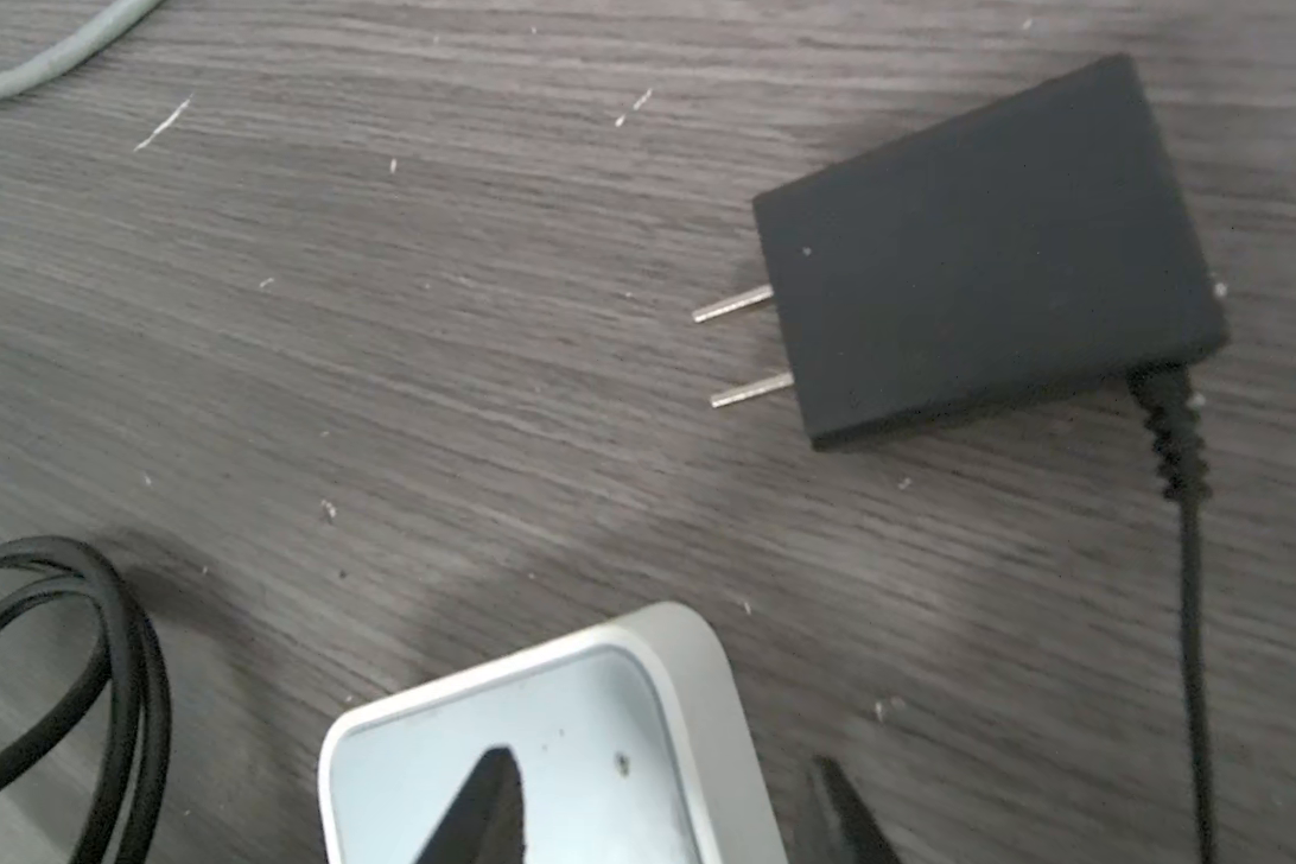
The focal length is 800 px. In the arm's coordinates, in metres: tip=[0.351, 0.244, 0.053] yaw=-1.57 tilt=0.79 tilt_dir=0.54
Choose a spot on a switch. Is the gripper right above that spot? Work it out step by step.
Switch: at (615, 732)
Spot straight below the gripper: (710, 753)
Offset right in the picture ≈ -0.014 m
Offset up in the picture ≈ 0.002 m
Picture right, in the arm's axes = (cos(yaw), sin(yaw)) = (cos(-1.57), sin(-1.57)) = (0.001, -1.000)
Picture up, in the arm's axes = (-sin(yaw), cos(yaw)) = (1.000, 0.001)
Move = offset right * picture right + offset up * picture up = -0.014 * (0.001, -1.000) + 0.002 * (1.000, 0.001) = (0.002, 0.014) m
New position = tip + move = (0.351, 0.244) + (0.002, 0.014) = (0.353, 0.258) m
Length of the move = sqrt(0.002^2 + 0.014^2) = 0.014 m
Lined up (within 0.02 m)? 0.014 < 0.02, so yes
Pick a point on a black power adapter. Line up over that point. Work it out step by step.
Black power adapter: at (989, 252)
Spot straight below the gripper: (710, 753)
Offset right in the picture ≈ 0.040 m
Offset up in the picture ≈ 0.060 m
Picture right, in the arm's axes = (cos(yaw), sin(yaw)) = (cos(-1.57), sin(-1.57)) = (0.001, -1.000)
Picture up, in the arm's axes = (-sin(yaw), cos(yaw)) = (1.000, 0.001)
Move = offset right * picture right + offset up * picture up = 0.040 * (0.001, -1.000) + 0.060 * (1.000, 0.001) = (0.060, -0.040) m
New position = tip + move = (0.351, 0.244) + (0.060, -0.040) = (0.411, 0.204) m
Length of the move = sqrt(0.060^2 + (-0.040)^2) = 0.072 m
Lined up before moving (within 0.02 m)? 0.072 >= 0.02, so no
